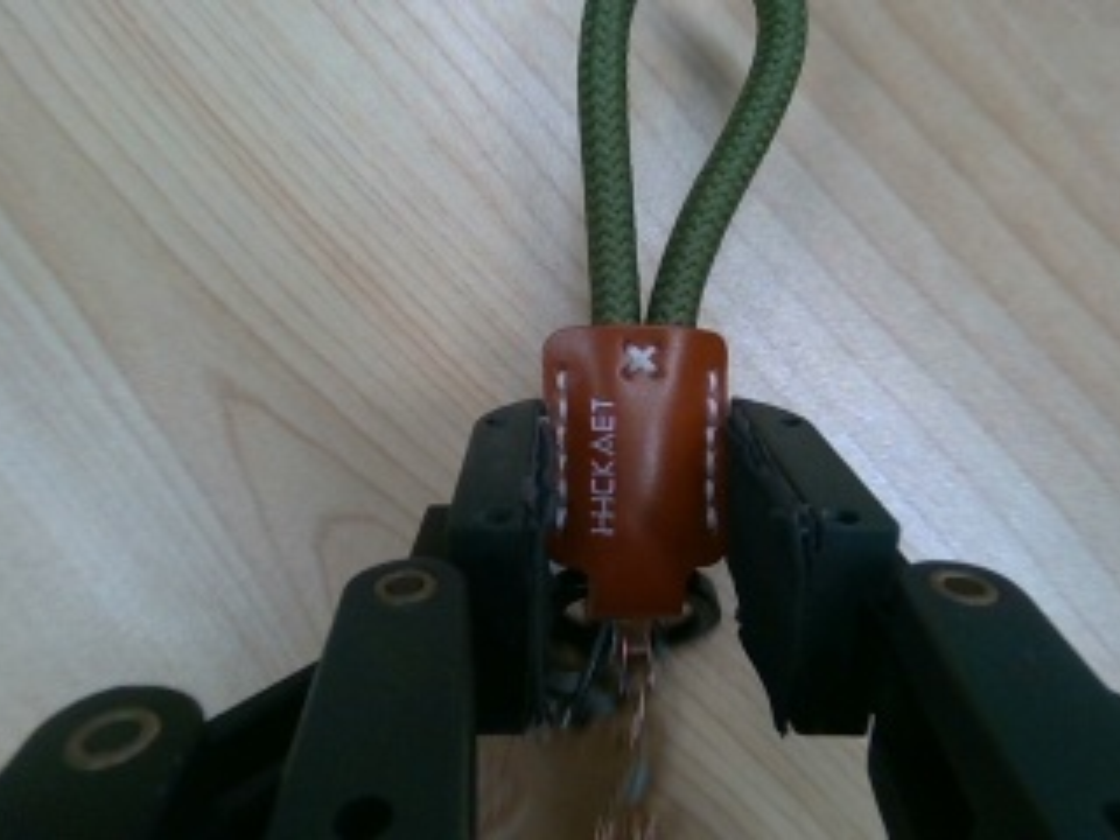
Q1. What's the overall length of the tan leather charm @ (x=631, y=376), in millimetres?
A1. ~32 millimetres

